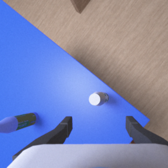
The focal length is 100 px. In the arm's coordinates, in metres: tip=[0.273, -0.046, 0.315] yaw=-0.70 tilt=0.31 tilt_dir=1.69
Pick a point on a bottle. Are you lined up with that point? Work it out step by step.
Bottle: pixel (97, 99)
Spot straight below the gripper: (113, 104)
Gap right in the picture ≈ -0.028 m
Gap up in the picture ≈ 0.026 m
Picture right, in the arm's axes = (cos(yaw), sin(yaw)) = (cos(-0.70), sin(-0.70)) = (0.765, -0.644)
Picture up, in the arm's axes = (-sin(yaw), cos(yaw)) = (0.644, 0.765)
Move = gap right · picture right + gap up · picture up = -0.028 · (0.765, -0.644) + 0.026 · (0.644, 0.765) = (-0.005, 0.038) m
Target = tip + move = (0.273, -0.046) + (-0.005, 0.038) = (0.268, -0.008) m
Distance to move = √((-0.005)² + 0.038²) = 0.038 m
Lined up (within 0.02 m)? 0.038 ≥ 0.02, so no
